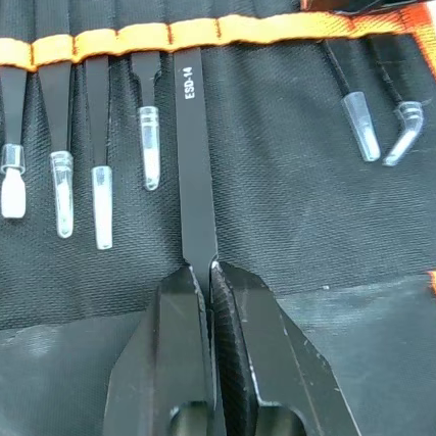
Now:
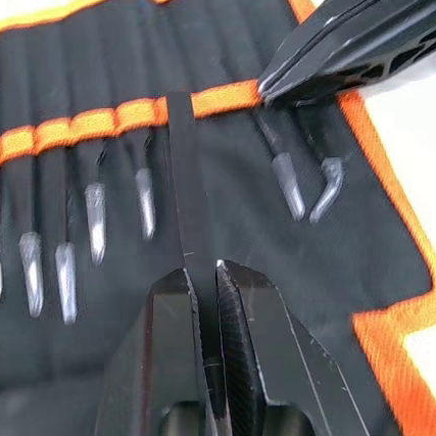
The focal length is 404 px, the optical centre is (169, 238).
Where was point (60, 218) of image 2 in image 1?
[100, 135]
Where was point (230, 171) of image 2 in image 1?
[296, 103]
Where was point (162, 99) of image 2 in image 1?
[225, 19]
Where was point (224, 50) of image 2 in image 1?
out of view
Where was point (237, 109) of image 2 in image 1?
[305, 40]
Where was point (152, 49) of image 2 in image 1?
out of view
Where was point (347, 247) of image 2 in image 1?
[426, 198]
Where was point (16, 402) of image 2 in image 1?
[36, 339]
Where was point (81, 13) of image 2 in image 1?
out of view
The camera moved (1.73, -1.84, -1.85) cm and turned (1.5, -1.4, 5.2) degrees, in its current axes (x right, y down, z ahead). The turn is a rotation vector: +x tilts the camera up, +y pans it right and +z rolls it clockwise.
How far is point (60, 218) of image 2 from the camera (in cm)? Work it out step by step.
In image 1: (100, 135)
Lens distortion: small
With the camera's turn undone = (100, 135) rotated by (-1.5, 1.4, -5.2) degrees = (102, 153)
Parallax in y = 153 − 218 = -65 px
Pixels from centre = 153 − 238 = -85 px
Depth = (focal length × move down − pixels from centre × move ahead) ÷ parallax = (404 × (-1.84) − (-85) × (-1.85)) ÷ (-65) = (-743.36 − 157.25) ÷ (-65) = -900.61 ÷ (-65) = 13.9 cm
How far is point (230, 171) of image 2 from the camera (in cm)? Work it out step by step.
In image 1: (296, 103)
Lens distortion: small
With the camera's turn undone = (296, 103) rotated by (-1.5, 1.4, -5.2) degrees = (293, 102)
Parallax in y = 102 − 171 = -69 px
Pixels from centre = 102 − 238 = -136 px
Depth = (focal length × move down − pixels from centre × move ahead) ÷ parallax = (404 × (-1.84) − (-136) × (-1.85)) ÷ (-69) = (-743.36 − 251.6) ÷ (-69) = -994.96 ÷ (-69) = 14.4 cm
